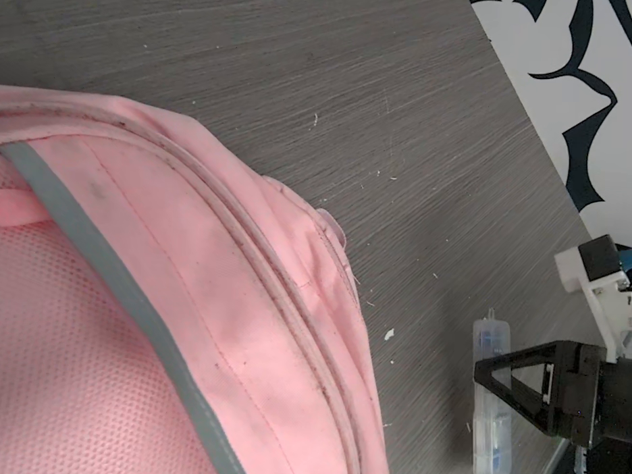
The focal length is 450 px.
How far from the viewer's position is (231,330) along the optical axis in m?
0.203

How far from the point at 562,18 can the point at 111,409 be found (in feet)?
2.158

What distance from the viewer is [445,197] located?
47.1cm

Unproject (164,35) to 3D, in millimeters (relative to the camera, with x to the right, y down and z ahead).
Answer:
(-108, -140, 383)

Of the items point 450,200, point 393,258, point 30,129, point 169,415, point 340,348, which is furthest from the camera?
point 450,200

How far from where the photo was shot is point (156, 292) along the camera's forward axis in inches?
7.72

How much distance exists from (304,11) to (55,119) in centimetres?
30.1

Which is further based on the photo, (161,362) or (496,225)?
(496,225)

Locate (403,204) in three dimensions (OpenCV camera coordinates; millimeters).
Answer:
(89, -29, 440)

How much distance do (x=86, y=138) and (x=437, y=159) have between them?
0.353m

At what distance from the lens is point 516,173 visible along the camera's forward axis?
544mm

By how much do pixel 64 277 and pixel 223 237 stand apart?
0.061 meters

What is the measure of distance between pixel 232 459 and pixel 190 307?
0.199ft

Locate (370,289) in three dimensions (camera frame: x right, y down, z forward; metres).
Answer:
(0.050, 0.043, 0.392)

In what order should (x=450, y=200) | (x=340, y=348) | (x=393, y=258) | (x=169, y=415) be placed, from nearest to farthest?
(x=169, y=415), (x=340, y=348), (x=393, y=258), (x=450, y=200)

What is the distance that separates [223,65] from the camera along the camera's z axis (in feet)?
1.307

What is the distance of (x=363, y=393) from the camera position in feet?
0.845

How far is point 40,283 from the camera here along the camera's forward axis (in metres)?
0.192

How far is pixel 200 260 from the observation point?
209 millimetres

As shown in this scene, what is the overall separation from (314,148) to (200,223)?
0.699 ft

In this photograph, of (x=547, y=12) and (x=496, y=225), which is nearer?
(x=496, y=225)

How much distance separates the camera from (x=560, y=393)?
0.284 meters
